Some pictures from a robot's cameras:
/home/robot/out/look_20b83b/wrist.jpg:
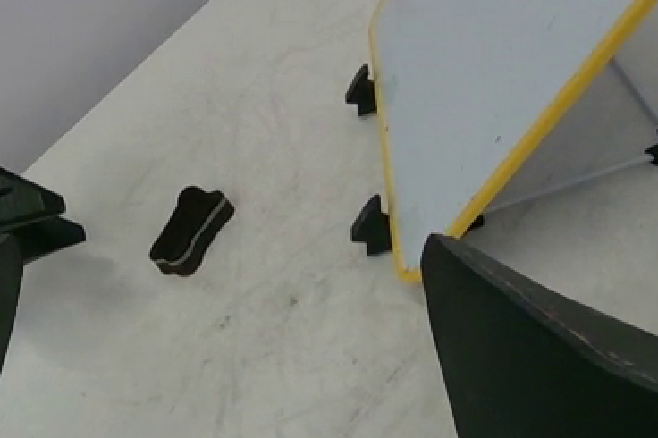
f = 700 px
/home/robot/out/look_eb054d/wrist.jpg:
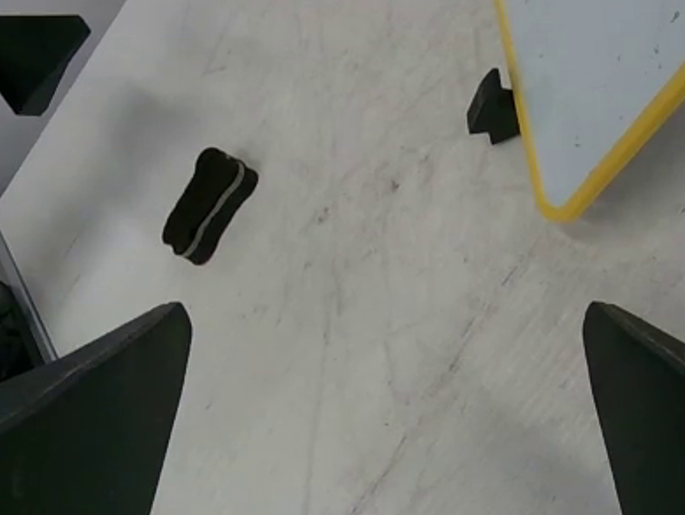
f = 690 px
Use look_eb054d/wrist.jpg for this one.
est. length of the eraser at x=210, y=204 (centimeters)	7.1
